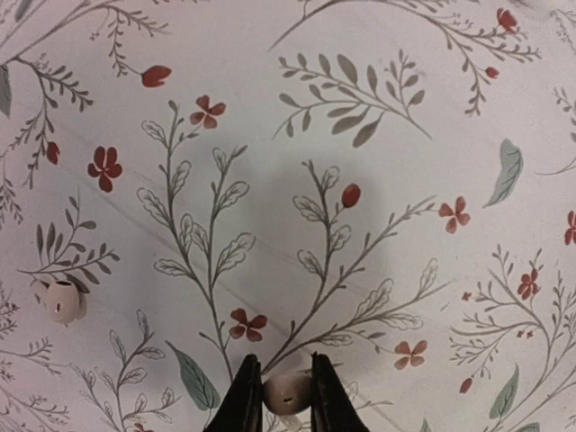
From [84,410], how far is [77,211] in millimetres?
108

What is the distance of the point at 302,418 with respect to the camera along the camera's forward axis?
5.9 centimetres

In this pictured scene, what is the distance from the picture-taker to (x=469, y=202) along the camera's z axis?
0.314 ft

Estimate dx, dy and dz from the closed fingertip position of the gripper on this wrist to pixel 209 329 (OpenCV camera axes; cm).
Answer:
(-2.8, -0.9, 1.1)

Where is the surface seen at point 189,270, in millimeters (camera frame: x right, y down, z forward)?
(-34, 21, 103)

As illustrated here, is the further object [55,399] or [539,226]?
[55,399]

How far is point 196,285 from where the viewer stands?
10.4 centimetres

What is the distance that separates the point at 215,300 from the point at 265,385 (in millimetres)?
38

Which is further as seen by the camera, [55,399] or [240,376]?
[55,399]

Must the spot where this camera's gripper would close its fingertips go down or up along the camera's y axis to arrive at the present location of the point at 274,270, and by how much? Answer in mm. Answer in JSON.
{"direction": "up", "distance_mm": 32}

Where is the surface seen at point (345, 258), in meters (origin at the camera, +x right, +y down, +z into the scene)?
(0.020, 0.016, 0.100)

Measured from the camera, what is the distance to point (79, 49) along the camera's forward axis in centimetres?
9.9

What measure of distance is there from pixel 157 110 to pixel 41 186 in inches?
2.59

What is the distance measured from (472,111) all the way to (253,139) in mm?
79

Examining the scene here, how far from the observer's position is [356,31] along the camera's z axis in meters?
0.09

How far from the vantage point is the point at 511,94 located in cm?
9.1

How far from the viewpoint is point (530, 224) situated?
94 mm

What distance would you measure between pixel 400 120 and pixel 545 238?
0.262 feet

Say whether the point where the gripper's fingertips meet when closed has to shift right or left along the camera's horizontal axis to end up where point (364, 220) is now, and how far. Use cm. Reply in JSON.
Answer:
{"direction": "right", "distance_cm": 2.5}

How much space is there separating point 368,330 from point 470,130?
0.08 metres

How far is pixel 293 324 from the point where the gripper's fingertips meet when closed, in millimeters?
16

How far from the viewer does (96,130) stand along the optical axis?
10.1cm

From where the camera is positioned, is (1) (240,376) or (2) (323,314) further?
(2) (323,314)

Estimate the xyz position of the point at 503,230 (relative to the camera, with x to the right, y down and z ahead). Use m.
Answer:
(0.082, 0.007, 0.095)

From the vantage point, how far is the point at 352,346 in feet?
0.34
